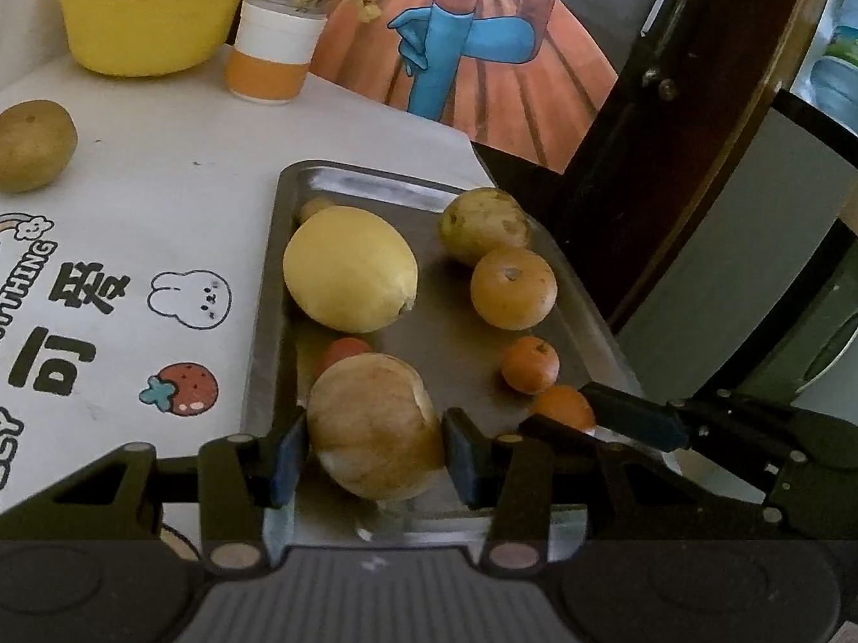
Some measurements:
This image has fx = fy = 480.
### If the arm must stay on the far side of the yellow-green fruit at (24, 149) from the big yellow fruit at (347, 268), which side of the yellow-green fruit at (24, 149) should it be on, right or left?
Left.

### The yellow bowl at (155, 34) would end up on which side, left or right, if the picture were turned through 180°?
Right.

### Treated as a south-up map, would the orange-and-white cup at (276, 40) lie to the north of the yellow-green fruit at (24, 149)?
No.

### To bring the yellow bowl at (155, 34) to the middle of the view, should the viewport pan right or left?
Left.

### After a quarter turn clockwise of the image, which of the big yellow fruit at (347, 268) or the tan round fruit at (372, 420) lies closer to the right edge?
The big yellow fruit.

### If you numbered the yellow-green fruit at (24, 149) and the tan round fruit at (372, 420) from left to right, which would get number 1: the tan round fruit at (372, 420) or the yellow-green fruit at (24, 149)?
The yellow-green fruit.

